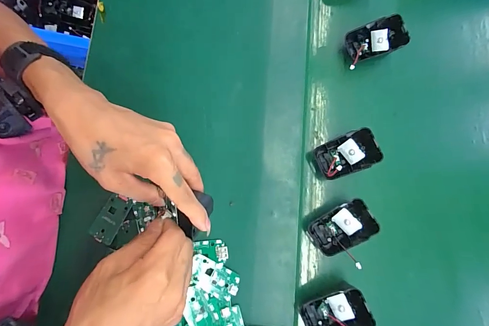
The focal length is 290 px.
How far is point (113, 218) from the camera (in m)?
0.345
